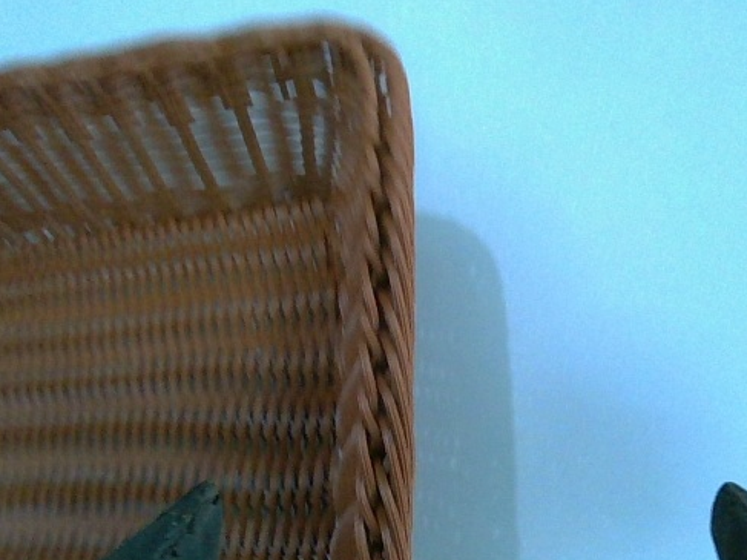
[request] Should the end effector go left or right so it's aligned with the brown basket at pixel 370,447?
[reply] Left
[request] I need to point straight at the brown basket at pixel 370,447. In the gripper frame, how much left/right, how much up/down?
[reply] 0.8 inches left, 1.0 inches down
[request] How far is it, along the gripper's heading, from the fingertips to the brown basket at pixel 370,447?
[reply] 1.8 inches
